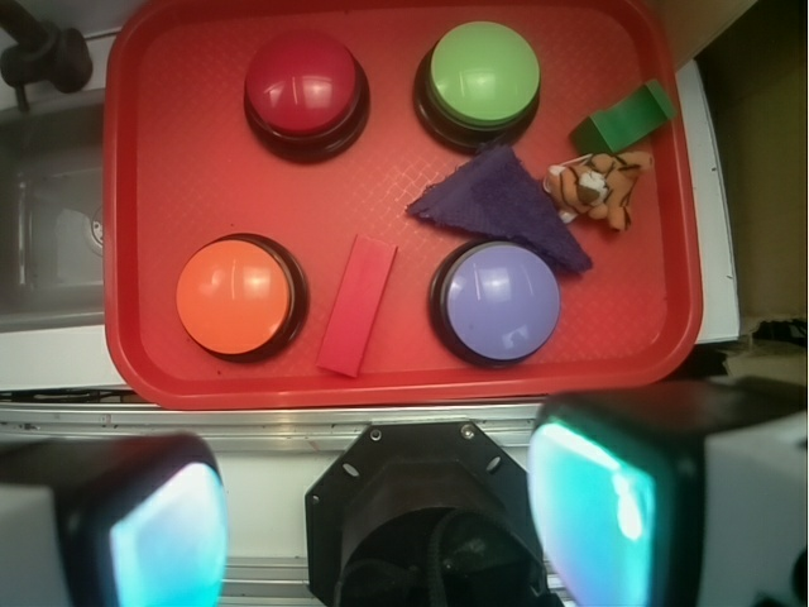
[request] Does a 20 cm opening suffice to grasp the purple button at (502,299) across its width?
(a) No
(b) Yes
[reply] b
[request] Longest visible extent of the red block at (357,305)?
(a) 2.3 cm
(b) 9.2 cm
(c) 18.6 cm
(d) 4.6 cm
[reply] b
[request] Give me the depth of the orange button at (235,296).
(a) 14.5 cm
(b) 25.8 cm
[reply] b
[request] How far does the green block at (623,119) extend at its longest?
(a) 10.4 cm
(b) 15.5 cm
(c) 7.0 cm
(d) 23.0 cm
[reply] c
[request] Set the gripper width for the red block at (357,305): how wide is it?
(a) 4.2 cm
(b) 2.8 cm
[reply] b
